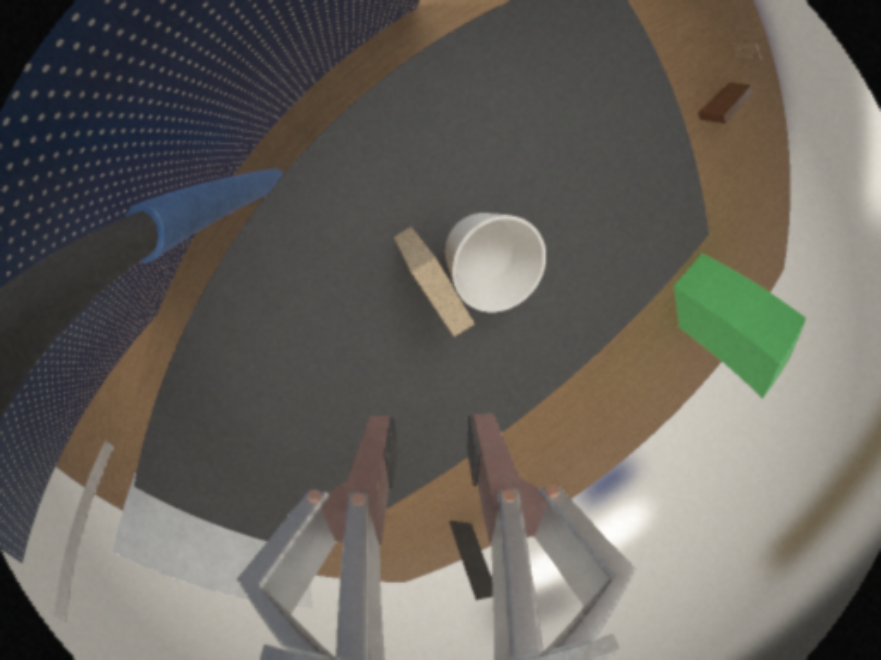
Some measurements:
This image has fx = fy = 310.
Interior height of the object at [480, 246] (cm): 6.9 cm
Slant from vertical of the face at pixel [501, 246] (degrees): 90°
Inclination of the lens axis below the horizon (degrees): 54°
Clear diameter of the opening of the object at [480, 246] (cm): 12.8 cm
